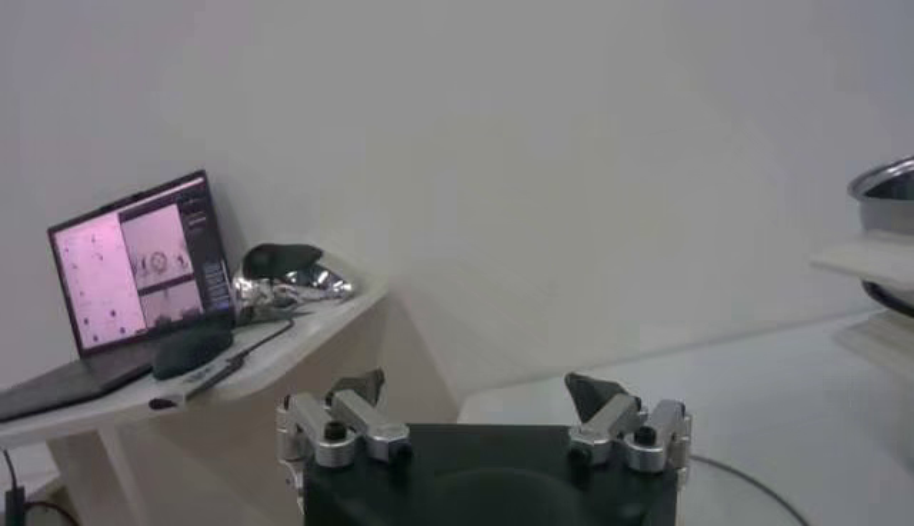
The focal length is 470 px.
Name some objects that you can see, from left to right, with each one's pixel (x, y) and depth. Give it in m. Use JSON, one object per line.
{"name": "laptop", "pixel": [137, 270], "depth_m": 0.786}
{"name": "black computer mouse", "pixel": [179, 353], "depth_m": 0.504}

